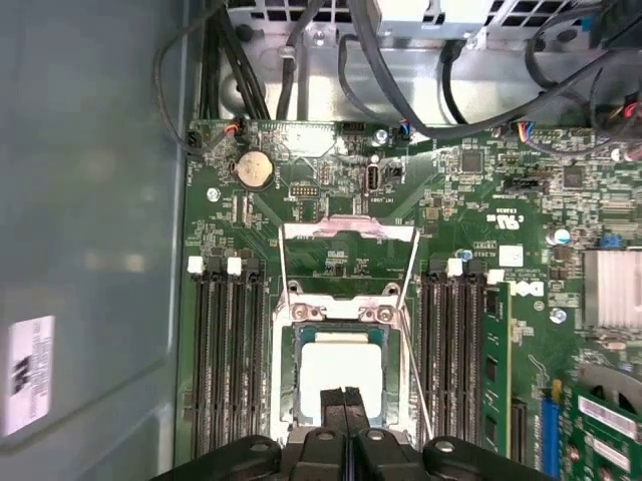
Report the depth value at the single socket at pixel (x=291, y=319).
Somewhere near 0.216 m.

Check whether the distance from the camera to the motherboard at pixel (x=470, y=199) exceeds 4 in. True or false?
true

